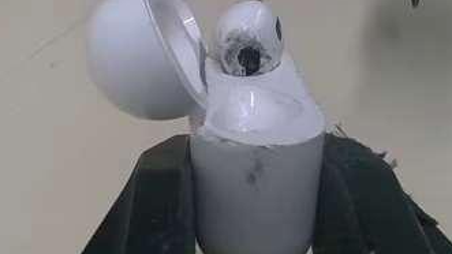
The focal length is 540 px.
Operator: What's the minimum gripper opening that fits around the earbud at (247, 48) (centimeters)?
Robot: 1.0 centimeters
